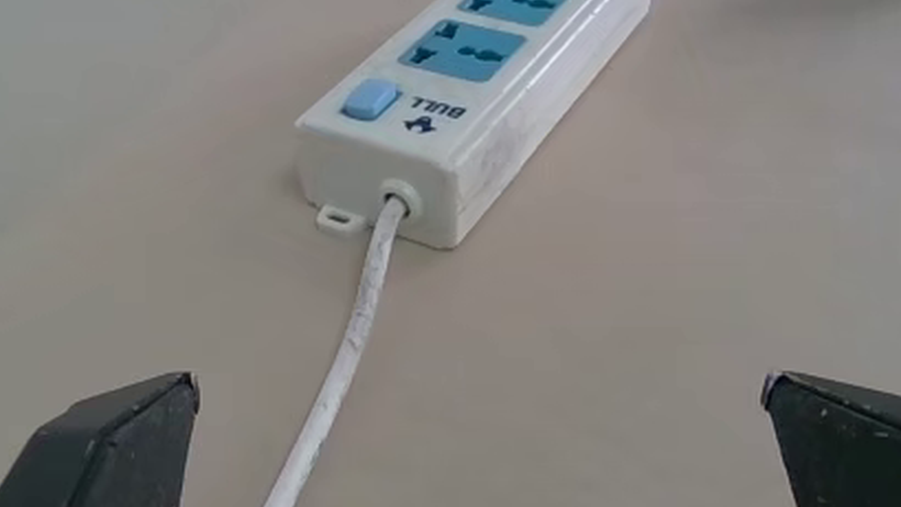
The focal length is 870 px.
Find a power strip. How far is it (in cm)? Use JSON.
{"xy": [442, 117], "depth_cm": 24.9}
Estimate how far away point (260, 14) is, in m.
0.37
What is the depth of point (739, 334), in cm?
22.9
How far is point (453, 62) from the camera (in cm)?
26.8
